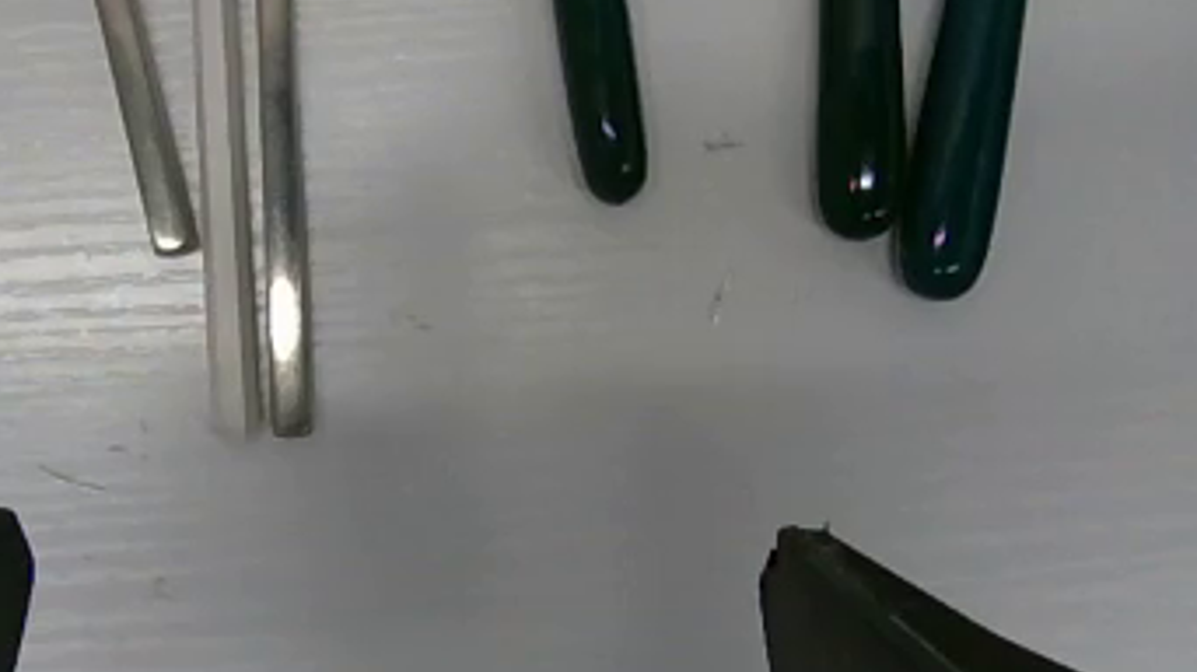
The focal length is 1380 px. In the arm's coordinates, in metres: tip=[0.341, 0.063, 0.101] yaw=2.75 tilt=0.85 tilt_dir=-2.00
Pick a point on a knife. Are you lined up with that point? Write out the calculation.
Knife: at (855, 141)
Going straight down, the gripper lands at: (388, 475)
Error right in the image ≈ 0.077 m
Error up in the image ≈ 0.057 m
Image right, in the arm's axes = (cos(yaw), sin(yaw)) = (cos(2.75), sin(2.75)) = (-0.924, 0.382)
Image up, in the arm's axes = (-sin(yaw), cos(yaw)) = (-0.382, -0.924)
Move = error right × image right + error up × image up = 0.077 × (-0.924, 0.382) + 0.057 × (-0.382, -0.924) = (-0.093, -0.023) m
Target = tip + move = (0.341, 0.063) + (-0.093, -0.023) = (0.248, 0.040) m
Length of the move = √((-0.093)² + (-0.023)²) = 0.096 m
Lined up (within 0.02 m)? 0.096 ≥ 0.02, so no
